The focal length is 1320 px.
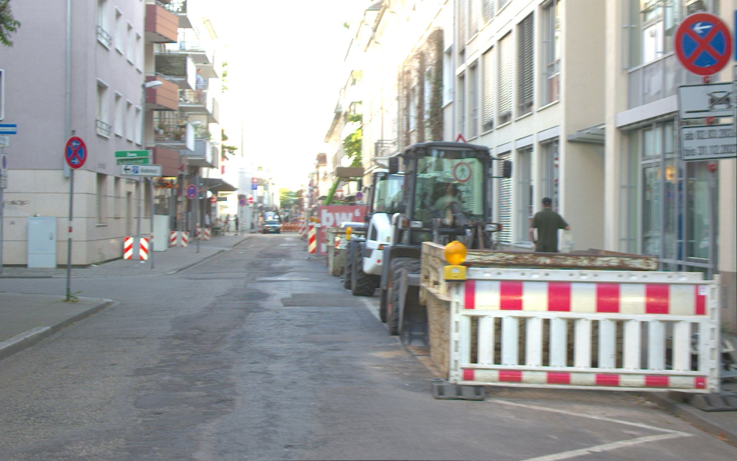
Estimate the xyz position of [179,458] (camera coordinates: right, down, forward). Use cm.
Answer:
(-114, 141, 806)

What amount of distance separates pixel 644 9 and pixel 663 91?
1.98 metres

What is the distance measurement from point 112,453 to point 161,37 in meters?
47.3

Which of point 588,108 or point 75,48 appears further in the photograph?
point 75,48

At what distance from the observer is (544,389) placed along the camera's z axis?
11416 millimetres

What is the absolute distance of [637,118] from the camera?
2267cm

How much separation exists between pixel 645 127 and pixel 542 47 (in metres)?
9.99

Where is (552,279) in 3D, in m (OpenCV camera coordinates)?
(1.56, 0.45, 10.99)

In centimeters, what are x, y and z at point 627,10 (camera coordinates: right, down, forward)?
(464, -380, 2339)

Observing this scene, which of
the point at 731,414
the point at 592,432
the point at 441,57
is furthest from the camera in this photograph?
the point at 441,57

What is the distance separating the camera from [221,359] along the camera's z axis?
13.8m

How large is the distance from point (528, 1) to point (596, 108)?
6853 mm

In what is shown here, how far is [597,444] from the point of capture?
876cm

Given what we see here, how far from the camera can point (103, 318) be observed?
19902 mm

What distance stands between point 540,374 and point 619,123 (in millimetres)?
13599

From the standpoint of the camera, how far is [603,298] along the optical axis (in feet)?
35.6

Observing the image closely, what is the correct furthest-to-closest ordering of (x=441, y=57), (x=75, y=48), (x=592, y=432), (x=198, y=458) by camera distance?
(x=441, y=57) → (x=75, y=48) → (x=592, y=432) → (x=198, y=458)

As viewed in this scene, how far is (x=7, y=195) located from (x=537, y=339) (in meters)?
28.2

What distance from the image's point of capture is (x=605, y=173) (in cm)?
2768

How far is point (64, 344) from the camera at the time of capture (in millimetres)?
15986

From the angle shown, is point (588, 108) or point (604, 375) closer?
point (604, 375)

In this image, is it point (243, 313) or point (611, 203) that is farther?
point (611, 203)

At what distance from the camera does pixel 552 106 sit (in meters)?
30.2
